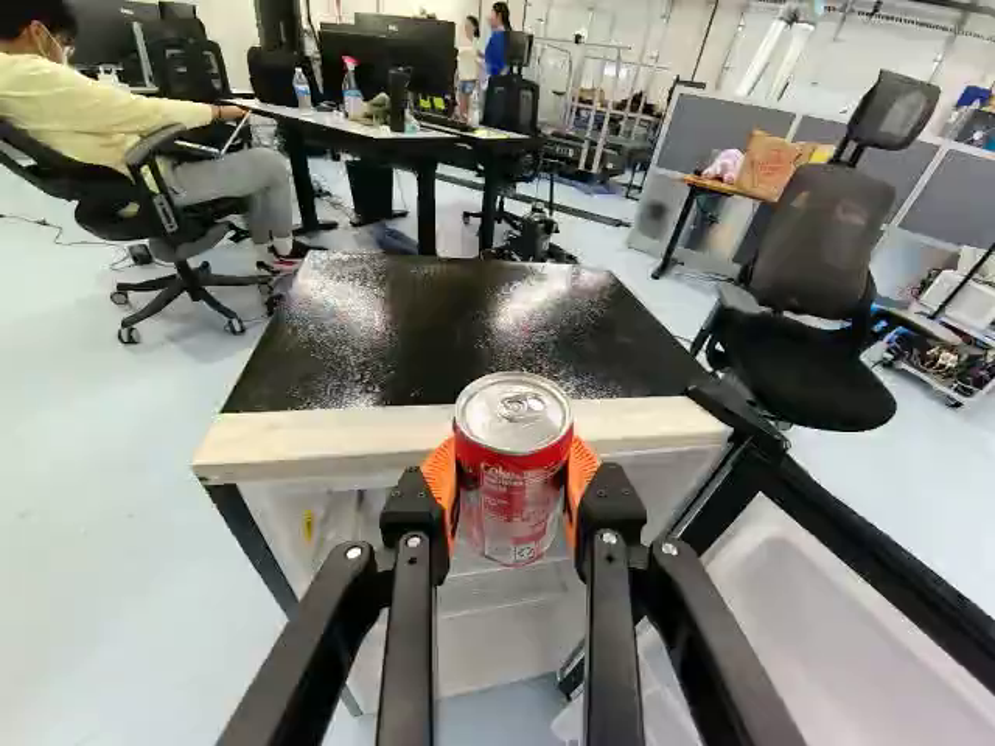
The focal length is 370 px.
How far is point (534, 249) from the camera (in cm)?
234.5
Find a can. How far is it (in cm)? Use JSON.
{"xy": [513, 423], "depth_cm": 17.3}
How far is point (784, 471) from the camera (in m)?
0.314
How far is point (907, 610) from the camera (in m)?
0.252
